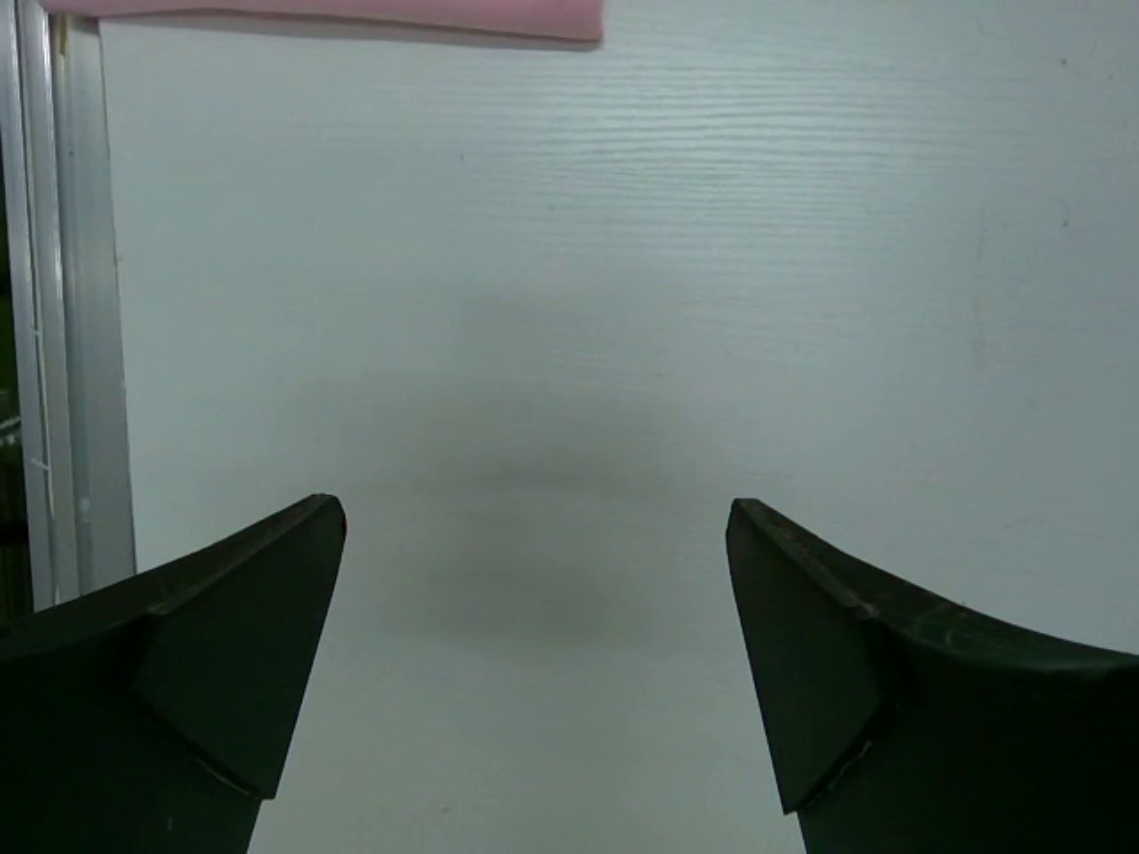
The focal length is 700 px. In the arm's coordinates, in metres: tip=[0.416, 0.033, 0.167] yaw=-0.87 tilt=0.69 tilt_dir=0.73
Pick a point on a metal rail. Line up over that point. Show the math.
Metal rail: at (72, 303)
Going straight down, the gripper lands at: (554, 403)
Offset right in the image ≈ -0.219 m
Offset up in the image ≈ 0.043 m
Image right, in the arm's axes = (cos(yaw), sin(yaw)) = (cos(-0.87), sin(-0.87)) = (0.645, -0.764)
Image up, in the arm's axes = (-sin(yaw), cos(yaw)) = (0.764, 0.645)
Move = offset right × image right + offset up × image up = -0.219 × (0.645, -0.764) + 0.043 × (0.764, 0.645) = (-0.108, 0.195) m
Goal = tip + move = (0.416, 0.033) + (-0.108, 0.195) = (0.308, 0.228) m
Length of the move = √((-0.108)² + 0.195²) = 0.223 m
Lined up before the move (within 0.02 m)? 0.223 ≥ 0.02, so no
